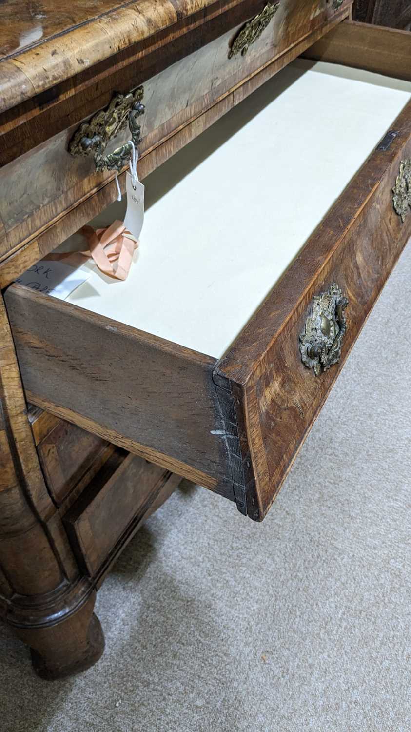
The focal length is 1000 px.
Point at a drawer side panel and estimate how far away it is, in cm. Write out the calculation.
Location: (122, 386)
Edges: (8, 309), (227, 456)
Apparent size = √((227 − 8)² + (456 − 309)²) = 264 px
True size ≈ 25.8 cm
Distance from the camera = focal length × true size / apparent size = 1000 × 25.8 / 264 = 97.7 cm
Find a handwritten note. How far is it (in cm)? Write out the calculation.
Location: (53, 277)
Edges: (16, 279), (88, 278)
Apparent size = √((88 − 16)² + (279 − 278)²) = 72 px
True size ≈ 8.2 cm
Distance from the camera = focal length × true size / apparent size = 1000 × 8.2 / 72 = 113.9 cm
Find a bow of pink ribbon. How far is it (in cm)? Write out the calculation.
Location: (111, 249)
Edges: (90, 226), (128, 273)
Apparent size = √((128 − 90)² + (273 − 226)²) = 60 px
True size ≈ 7.0 cm
Distance from the camera = focal length × true size / apparent size = 1000 × 7.0 / 60 = 116.7 cm
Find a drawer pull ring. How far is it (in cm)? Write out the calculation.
Location: (324, 331)
Edges: (315, 375), (335, 282)
Apparent size = √((335 − 315)² + (375 − 282)²) = 95 px
True size ≈ 9.9 cm
Distance from the camera = focal length × true size / apparent size = 1000 × 9.9 / 95 = 104.2 cm
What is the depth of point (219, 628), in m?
1.482
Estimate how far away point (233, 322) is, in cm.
107.4
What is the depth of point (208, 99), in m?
1.190
